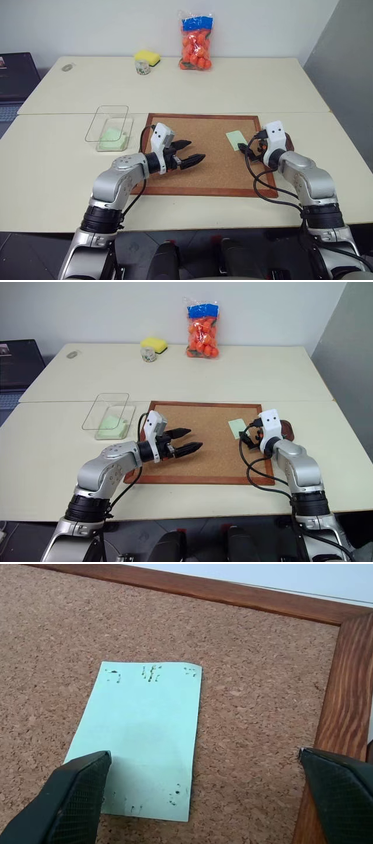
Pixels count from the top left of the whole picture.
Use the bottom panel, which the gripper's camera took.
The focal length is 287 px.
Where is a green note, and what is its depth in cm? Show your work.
Position in the image: (141, 739)
Edges: (76, 732), (194, 743)
Span in pixels = sqrt((194 - 76)**2 + (743 - 732)**2) = 119 px
Actual span ~ 4.9 cm
Depth = focal length * actual span / span in pixels = 287 * 4.9 / 119 = 11.8 cm
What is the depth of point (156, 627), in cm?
15.2
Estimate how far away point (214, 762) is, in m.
0.11
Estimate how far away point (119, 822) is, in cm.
9.8
